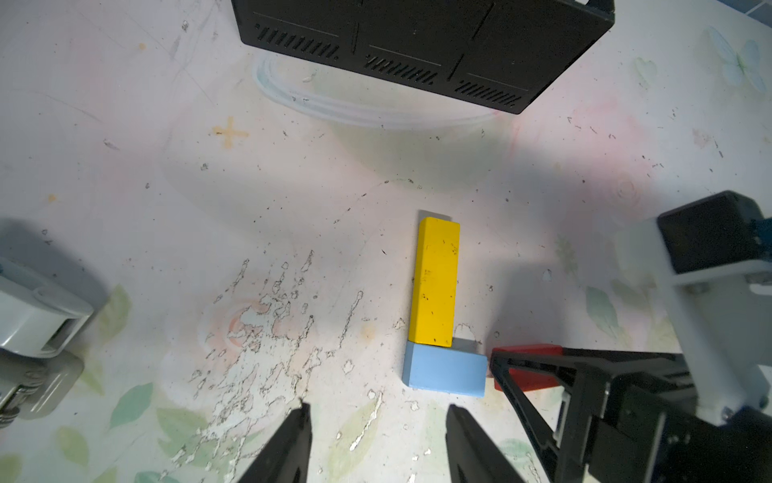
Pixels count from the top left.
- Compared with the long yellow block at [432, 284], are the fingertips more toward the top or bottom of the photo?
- bottom
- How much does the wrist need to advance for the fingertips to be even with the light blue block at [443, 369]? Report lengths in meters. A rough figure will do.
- 0.08 m
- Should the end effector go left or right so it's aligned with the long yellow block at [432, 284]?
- right
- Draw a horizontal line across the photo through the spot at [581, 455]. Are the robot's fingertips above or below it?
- above
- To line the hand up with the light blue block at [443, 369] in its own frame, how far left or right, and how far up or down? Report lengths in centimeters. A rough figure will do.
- right 5 cm / down 7 cm
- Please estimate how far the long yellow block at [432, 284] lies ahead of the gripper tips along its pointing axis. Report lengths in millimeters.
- 108 mm
